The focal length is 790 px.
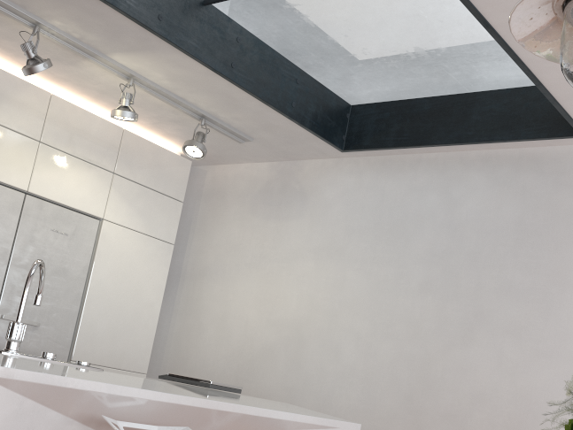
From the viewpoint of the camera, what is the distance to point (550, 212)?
13.6 ft

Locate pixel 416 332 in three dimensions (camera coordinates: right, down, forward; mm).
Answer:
(738, 666, 4421)

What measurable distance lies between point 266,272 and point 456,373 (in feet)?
5.14

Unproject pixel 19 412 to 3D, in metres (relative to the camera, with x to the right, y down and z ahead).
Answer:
(-0.85, 0.63, 2.46)

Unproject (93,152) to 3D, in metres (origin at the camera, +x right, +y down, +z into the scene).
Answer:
(-1.22, -0.39, 4.98)

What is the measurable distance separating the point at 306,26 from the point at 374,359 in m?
1.91

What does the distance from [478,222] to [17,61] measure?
109 inches

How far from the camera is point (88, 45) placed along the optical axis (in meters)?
4.11

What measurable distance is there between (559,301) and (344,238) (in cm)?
143

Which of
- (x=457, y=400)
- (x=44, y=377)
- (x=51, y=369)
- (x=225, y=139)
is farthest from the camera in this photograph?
(x=225, y=139)

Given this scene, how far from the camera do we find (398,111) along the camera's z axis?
4.79m

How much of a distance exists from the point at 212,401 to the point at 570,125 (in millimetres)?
2348

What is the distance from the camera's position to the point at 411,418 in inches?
169

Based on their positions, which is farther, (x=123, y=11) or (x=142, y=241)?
(x=142, y=241)

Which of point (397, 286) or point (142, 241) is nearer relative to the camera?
point (397, 286)

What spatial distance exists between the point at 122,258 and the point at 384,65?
211 cm

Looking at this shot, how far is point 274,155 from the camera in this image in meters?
5.35

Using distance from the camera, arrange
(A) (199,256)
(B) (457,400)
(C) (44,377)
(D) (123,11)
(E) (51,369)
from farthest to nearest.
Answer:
(A) (199,256) → (B) (457,400) → (D) (123,11) → (E) (51,369) → (C) (44,377)

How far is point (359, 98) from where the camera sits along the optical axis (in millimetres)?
4908

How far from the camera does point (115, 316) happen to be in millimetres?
5099

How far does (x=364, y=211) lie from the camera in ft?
16.1

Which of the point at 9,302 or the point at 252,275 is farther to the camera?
the point at 252,275

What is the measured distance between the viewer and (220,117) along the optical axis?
15.8 ft
